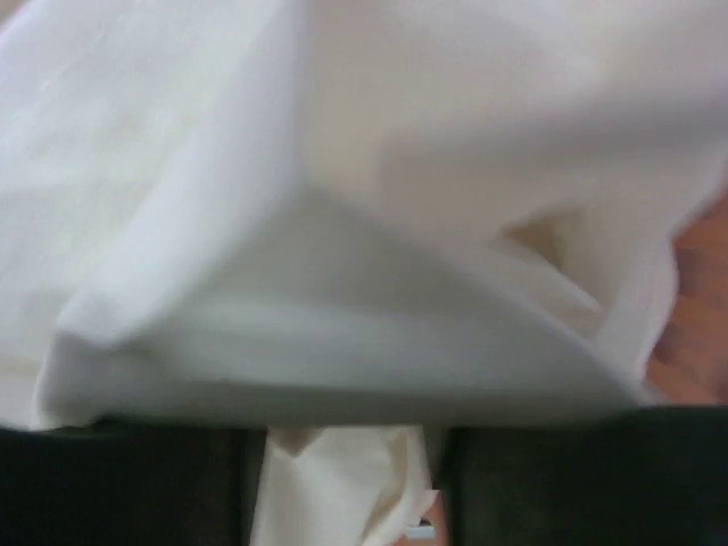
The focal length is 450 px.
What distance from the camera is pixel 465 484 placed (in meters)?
0.077

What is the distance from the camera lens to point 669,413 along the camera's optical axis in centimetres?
3.5

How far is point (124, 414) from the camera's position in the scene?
7.3 cm

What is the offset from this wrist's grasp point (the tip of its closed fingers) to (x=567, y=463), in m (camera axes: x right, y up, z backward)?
(0.028, -0.002, 0.102)

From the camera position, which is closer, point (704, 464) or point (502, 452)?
point (704, 464)

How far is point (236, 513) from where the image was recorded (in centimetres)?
9.4

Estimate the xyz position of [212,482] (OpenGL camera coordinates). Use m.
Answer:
(-0.028, -0.037, -0.080)

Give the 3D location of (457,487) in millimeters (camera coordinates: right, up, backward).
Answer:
(17, -40, -83)

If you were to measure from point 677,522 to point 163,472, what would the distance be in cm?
5.8

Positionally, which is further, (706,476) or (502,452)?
(502,452)

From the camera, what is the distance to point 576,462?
0.148 ft

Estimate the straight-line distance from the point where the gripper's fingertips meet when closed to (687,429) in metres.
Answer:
0.120

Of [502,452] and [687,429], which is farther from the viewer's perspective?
[502,452]

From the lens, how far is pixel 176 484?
0.211 ft

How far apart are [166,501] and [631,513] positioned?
5.7 centimetres

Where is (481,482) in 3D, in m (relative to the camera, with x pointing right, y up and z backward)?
(0.018, -0.032, -0.068)

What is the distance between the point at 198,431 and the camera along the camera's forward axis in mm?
74

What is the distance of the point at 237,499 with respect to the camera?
0.095 m

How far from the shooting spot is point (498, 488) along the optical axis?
61 millimetres

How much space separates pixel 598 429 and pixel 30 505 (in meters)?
0.053
